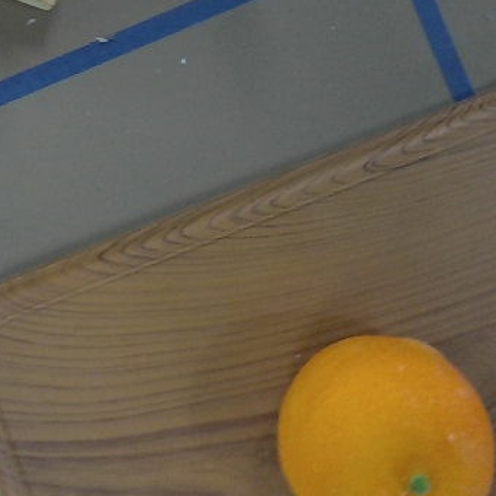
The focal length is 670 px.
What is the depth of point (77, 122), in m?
0.288
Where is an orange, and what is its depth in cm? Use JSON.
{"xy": [382, 427], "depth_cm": 22.6}
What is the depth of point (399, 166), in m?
0.282
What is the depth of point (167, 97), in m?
0.290
